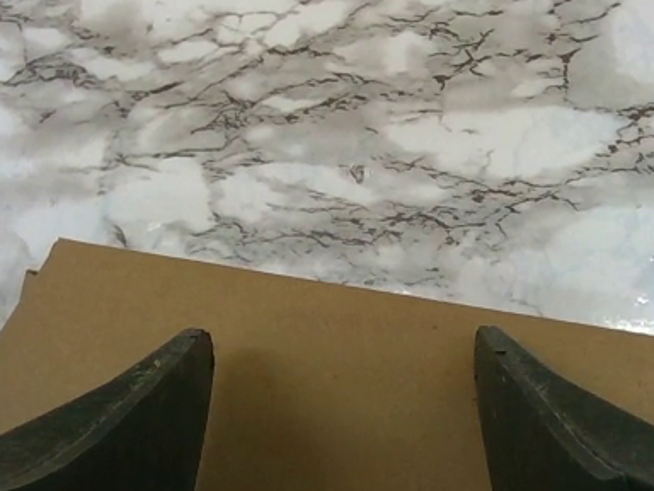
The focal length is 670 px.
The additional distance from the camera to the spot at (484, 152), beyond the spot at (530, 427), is 12.0 centimetres.
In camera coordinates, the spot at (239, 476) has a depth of 14.7 centimetres.
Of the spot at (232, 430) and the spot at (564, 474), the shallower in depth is the spot at (564, 474).
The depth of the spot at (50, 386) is 16.6 centimetres.
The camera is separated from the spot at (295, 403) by 15.4 centimetres.
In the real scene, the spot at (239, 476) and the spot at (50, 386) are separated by 5.5 centimetres, point to point.
